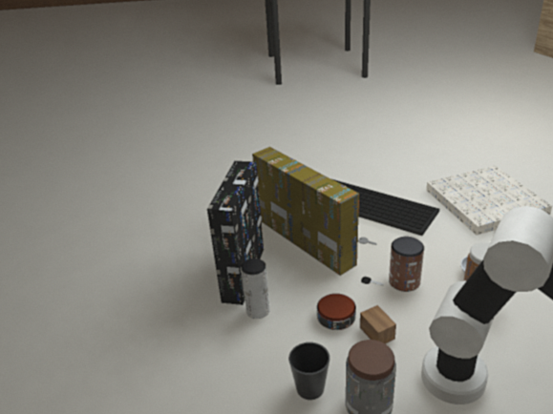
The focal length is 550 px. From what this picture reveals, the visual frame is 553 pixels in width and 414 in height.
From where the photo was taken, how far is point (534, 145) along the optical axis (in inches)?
70.93

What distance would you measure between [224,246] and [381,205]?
54.6 centimetres

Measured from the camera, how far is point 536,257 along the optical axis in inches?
30.25

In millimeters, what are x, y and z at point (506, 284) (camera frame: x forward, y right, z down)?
(818, 346, 117)

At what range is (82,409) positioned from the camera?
3.439ft

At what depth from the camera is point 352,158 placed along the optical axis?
179.5cm

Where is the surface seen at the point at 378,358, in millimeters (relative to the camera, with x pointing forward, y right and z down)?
(934, 174, 257)

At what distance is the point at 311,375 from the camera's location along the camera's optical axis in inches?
38.44

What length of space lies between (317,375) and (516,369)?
0.40 meters

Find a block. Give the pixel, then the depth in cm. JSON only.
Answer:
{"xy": [377, 324], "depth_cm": 111.8}

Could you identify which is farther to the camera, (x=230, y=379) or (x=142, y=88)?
(x=142, y=88)

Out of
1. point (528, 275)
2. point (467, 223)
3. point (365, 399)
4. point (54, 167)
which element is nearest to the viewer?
point (528, 275)

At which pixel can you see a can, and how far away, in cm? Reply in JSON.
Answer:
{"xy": [255, 288], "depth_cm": 116.1}

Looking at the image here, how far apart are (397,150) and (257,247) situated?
2.358 ft

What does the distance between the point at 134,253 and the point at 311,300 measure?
494 mm

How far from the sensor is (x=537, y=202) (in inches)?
57.94

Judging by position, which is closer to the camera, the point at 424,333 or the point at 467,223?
the point at 424,333

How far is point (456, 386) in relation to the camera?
3.254ft

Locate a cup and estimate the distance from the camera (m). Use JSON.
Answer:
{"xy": [309, 362], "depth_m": 1.055}

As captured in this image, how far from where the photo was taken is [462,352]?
0.93 meters
